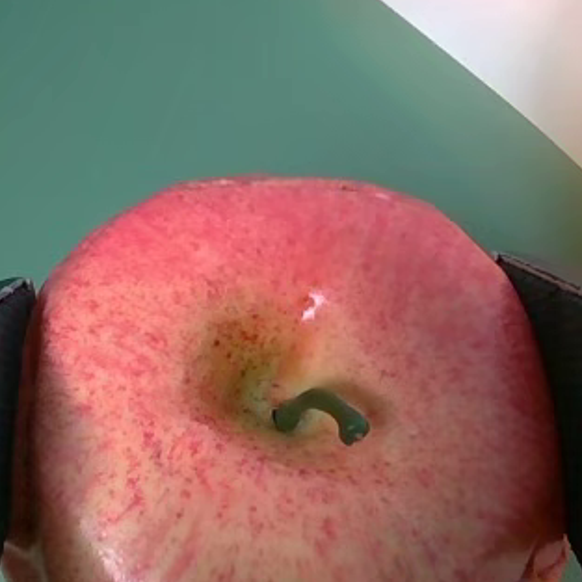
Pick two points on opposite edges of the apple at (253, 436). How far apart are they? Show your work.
Actual size: about 6.0 cm
Opposite edges: (17, 436), (555, 436)
Size in the image = 555 - 17 = 538 px
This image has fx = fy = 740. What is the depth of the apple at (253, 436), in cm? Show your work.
Depth = focal length * actual size / size in the image = 740 * 6.0 / 538 = 8.3 cm
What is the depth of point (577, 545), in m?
0.077
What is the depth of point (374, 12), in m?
0.230
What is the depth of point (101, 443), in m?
0.077
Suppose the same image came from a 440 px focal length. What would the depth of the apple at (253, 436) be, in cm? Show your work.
Depth = focal length * actual size / size in the image = 440 * 6.0 / 538 = 4.9 cm
